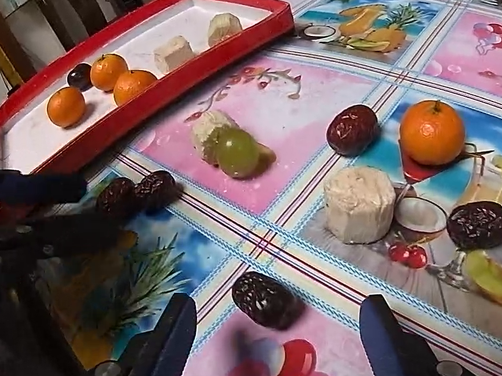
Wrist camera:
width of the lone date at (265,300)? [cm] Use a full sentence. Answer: A grasp on the lone date at (265,300) requires a jaw opening of about 2 cm.
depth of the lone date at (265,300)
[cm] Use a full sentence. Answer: The depth of the lone date at (265,300) is 13 cm.
